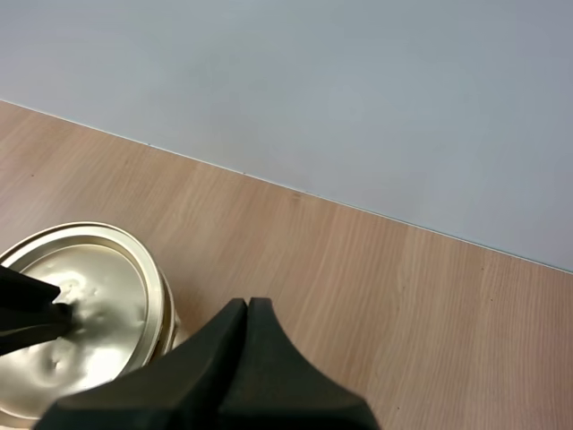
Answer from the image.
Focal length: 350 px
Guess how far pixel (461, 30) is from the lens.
around 19.7 cm
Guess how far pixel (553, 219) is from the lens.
around 29.7 cm
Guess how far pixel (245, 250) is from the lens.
around 37.9 cm
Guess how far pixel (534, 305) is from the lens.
around 33.6 cm
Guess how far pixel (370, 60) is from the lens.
around 23.4 cm
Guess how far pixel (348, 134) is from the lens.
around 30.3 cm
